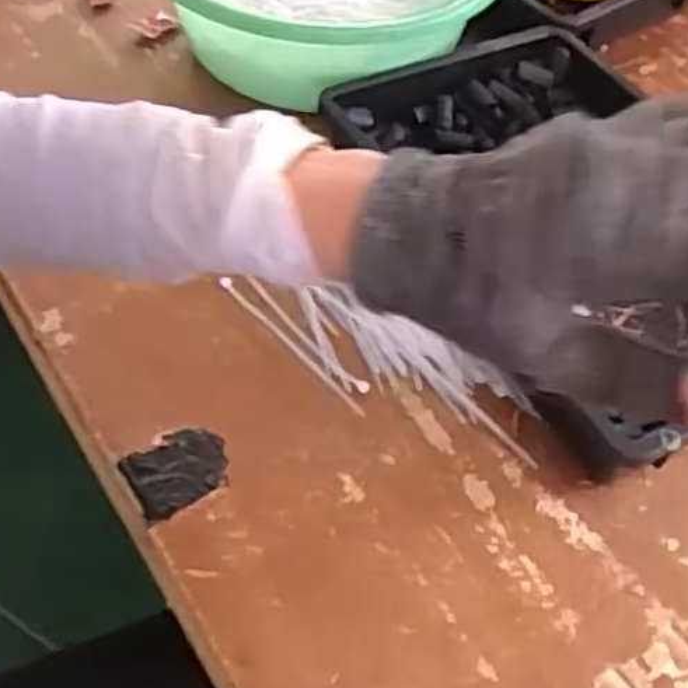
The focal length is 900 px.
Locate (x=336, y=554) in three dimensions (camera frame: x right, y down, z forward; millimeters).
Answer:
(-5, 119, 525)

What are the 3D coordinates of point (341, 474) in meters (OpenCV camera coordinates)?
(-0.002, 0.079, 0.556)

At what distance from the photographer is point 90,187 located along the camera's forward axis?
1.116 feet

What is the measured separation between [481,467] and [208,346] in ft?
0.64

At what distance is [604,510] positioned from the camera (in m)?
0.56

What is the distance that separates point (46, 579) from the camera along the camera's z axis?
3.794 ft

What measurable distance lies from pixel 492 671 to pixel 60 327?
0.34 metres

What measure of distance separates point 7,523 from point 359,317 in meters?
0.73

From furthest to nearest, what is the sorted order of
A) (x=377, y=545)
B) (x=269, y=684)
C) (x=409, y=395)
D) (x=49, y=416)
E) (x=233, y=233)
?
(x=49, y=416) → (x=409, y=395) → (x=377, y=545) → (x=269, y=684) → (x=233, y=233)

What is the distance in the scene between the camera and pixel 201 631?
19.27 inches

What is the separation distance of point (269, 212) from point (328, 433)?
28.2 cm

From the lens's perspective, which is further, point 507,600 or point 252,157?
point 507,600

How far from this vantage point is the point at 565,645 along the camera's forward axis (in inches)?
19.95

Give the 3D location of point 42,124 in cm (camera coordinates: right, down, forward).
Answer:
(-12.5, -9.1, 36.0)

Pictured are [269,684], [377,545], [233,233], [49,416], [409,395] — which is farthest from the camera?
[49,416]

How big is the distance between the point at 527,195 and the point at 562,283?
29mm

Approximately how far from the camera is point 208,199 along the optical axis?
12.45 inches

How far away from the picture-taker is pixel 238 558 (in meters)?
0.52

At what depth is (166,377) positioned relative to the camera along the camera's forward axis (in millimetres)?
584

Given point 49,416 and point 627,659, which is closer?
point 627,659

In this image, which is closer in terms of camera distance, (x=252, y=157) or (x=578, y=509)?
(x=252, y=157)

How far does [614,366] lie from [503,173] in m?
0.07

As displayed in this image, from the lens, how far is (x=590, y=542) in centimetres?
54.7
